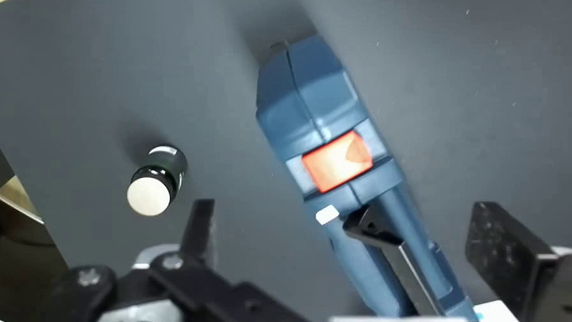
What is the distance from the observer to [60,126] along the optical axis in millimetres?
678

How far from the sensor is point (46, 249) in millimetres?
1652

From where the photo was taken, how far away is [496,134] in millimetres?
713

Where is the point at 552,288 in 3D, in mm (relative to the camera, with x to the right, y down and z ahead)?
(57, 27, 104)

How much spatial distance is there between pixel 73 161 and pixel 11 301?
1028mm

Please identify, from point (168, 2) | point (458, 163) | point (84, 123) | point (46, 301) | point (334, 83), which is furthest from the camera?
point (458, 163)

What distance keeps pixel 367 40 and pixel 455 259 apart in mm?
396

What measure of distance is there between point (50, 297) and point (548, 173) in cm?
78.5

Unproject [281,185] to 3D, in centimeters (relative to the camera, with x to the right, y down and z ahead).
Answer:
(-0.7, 3.8, 72.5)

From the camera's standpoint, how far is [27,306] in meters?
1.477

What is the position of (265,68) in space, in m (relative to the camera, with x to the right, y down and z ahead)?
(-0.026, -0.113, 0.576)

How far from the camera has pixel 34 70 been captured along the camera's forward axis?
2.120 ft

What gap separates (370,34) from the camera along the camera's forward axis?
65.0 cm

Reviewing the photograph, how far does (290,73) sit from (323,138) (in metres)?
0.096

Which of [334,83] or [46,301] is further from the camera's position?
[334,83]

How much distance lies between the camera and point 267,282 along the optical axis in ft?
2.597

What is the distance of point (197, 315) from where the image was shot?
0.305 feet

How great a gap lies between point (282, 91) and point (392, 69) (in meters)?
0.292

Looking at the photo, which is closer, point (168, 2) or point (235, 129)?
point (168, 2)

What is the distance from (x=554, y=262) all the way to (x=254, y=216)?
24.83 inches

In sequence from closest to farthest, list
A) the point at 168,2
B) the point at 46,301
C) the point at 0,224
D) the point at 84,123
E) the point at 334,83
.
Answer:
the point at 46,301 < the point at 334,83 < the point at 168,2 < the point at 84,123 < the point at 0,224

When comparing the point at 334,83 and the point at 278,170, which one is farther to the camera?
the point at 278,170

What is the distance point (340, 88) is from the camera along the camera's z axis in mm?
398
